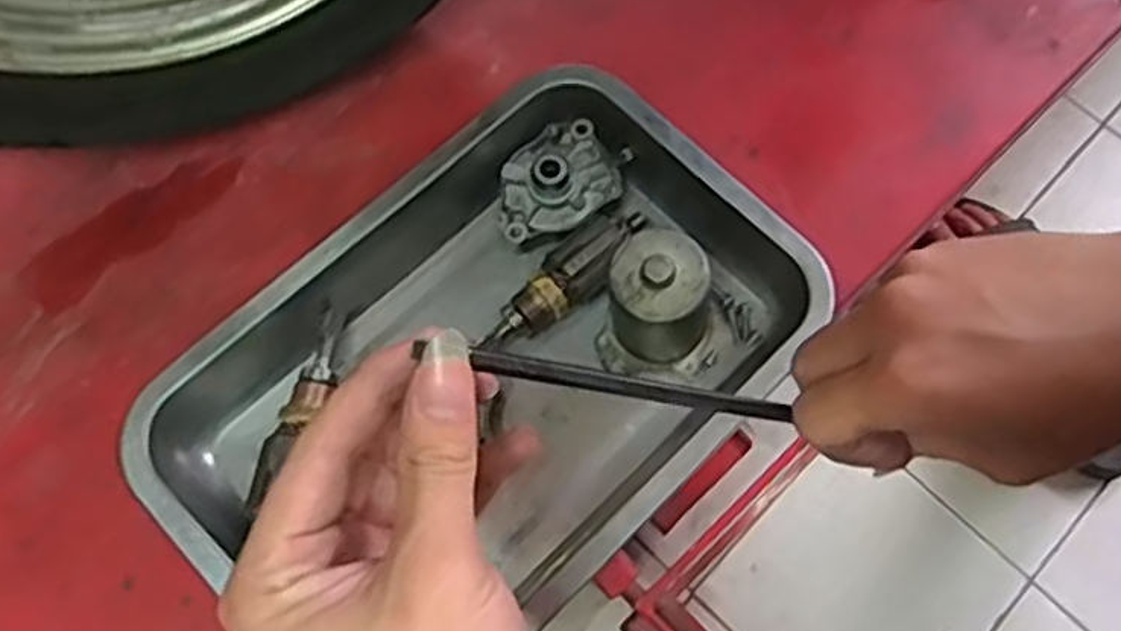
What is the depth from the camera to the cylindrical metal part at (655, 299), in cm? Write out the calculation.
Opposite edges: (655, 225), (654, 372)
Real size across the line of sight ≈ 7.4 cm
Apparent size = sqrt((655 - 654)^2 + (372 - 225)^2) = 147 px
Focal length ≈ 970 px
Distance = focal length * real size / apparent size = 970 * 7.4 / 147 = 48.8 cm
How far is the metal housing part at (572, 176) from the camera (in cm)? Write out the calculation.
Opposite edges: (499, 230), (628, 151)
Real size across the line of sight ≈ 8.2 cm
Apparent size = sqrt((628 - 499)^2 + (230 - 151)^2) = 151 px
Distance = focal length * real size / apparent size = 970 * 8.2 / 151 = 52.7 cm
